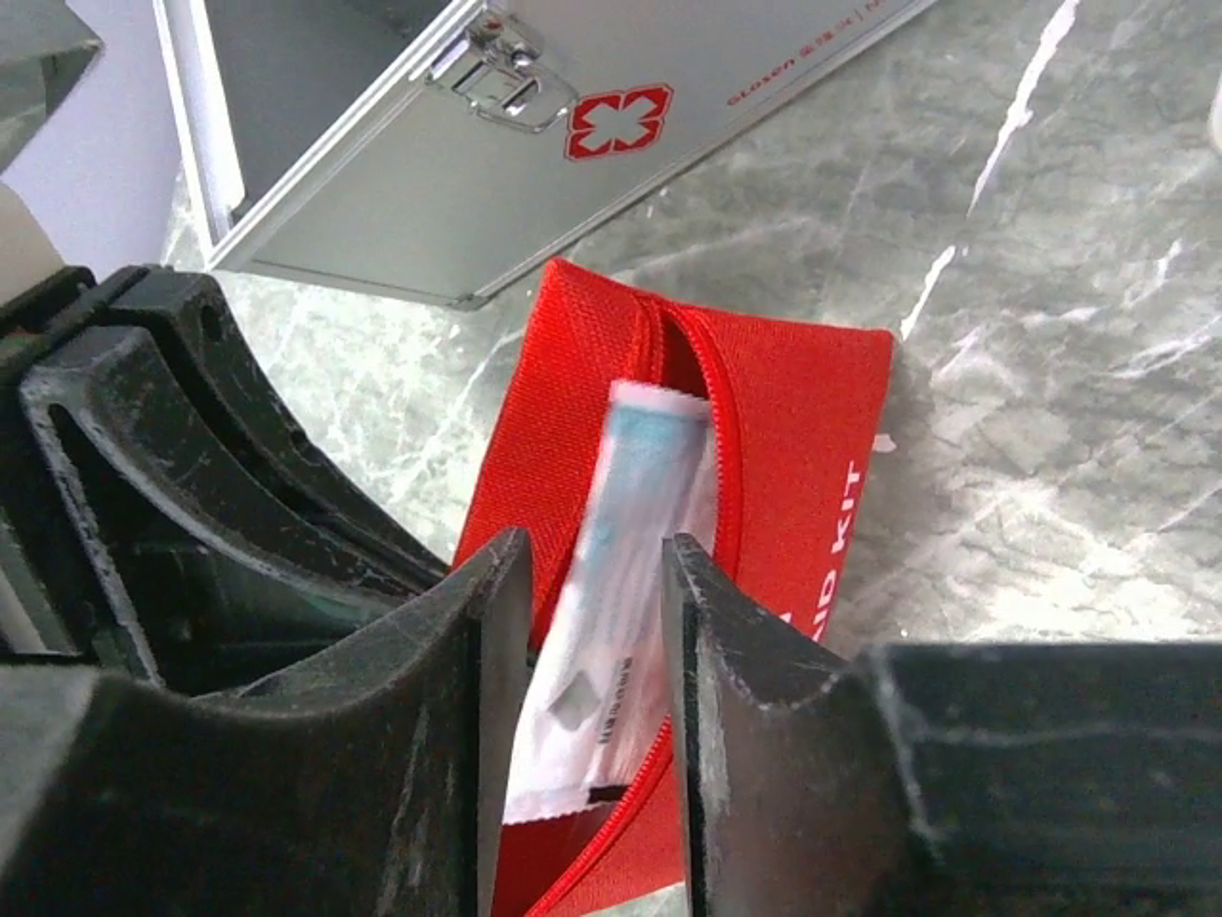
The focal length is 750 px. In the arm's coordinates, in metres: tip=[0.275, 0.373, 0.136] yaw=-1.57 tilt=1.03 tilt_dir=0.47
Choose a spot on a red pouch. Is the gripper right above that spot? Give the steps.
Red pouch: at (795, 390)
Going straight down, the gripper lands at: (631, 534)
Offset right in the picture ≈ 0.018 m
Offset up in the picture ≈ 0.031 m
Picture right, in the arm's axes = (cos(yaw), sin(yaw)) = (cos(-1.57), sin(-1.57)) = (0.001, -1.000)
Picture up, in the arm's axes = (-sin(yaw), cos(yaw)) = (1.000, 0.001)
Move = offset right * picture right + offset up * picture up = 0.018 * (0.001, -1.000) + 0.031 * (1.000, 0.001) = (0.031, -0.018) m
Target = tip + move = (0.275, 0.373) + (0.031, -0.018) = (0.306, 0.355) m
Length of the move = sqrt(0.031^2 + (-0.018)^2) = 0.036 m
Lined up (within 0.02 m)? 0.036 >= 0.02, so no
